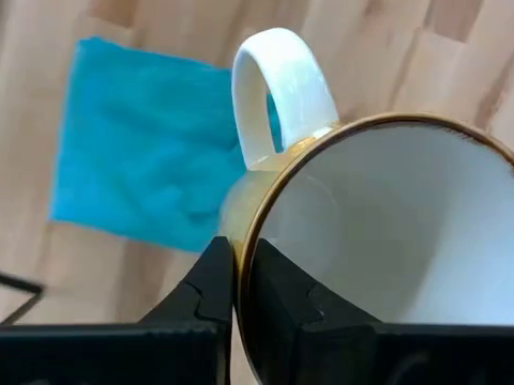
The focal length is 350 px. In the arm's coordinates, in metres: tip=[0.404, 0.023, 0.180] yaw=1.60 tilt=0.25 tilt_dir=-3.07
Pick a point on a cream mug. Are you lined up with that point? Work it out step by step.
Cream mug: at (397, 202)
Where the gripper would land: (228, 196)
Offset right in the picture ≈ 0.054 m
Offset up in the picture ≈ 0.015 m
Picture right, in the arm's axes = (cos(yaw), sin(yaw)) = (cos(1.60), sin(1.60)) = (-0.029, 1.000)
Picture up, in the arm's axes = (-sin(yaw), cos(yaw)) = (-1.000, -0.029)
Move = offset right * picture right + offset up * picture up = 0.054 * (-0.029, 1.000) + 0.015 * (-1.000, -0.029) = (-0.017, 0.054) m
Target = tip + move = (0.404, 0.023) + (-0.017, 0.054) = (0.387, 0.077) m
Distance to move = sqrt((-0.017)^2 + 0.054^2) = 0.057 m
Lined up (within 0.02 m)? 0.057 >= 0.02, so no
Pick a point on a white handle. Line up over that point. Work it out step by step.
White handle: at (273, 58)
Where the gripper would land: (228, 196)
Offset right in the picture ≈ 0.008 m
Offset up in the picture ≈ 0.061 m
Picture right, in the arm's axes = (cos(yaw), sin(yaw)) = (cos(1.60), sin(1.60)) = (-0.029, 1.000)
Picture up, in the arm's axes = (-sin(yaw), cos(yaw)) = (-1.000, -0.029)
Move = offset right * picture right + offset up * picture up = 0.008 * (-0.029, 1.000) + 0.061 * (-1.000, -0.029) = (-0.061, 0.006) m
Target = tip + move = (0.404, 0.023) + (-0.061, 0.006) = (0.343, 0.029) m
Distance to move = sqrt((-0.061)^2 + 0.006^2) = 0.061 m
Lined up to begin with (within 0.02 m)? 0.061 >= 0.02, so no
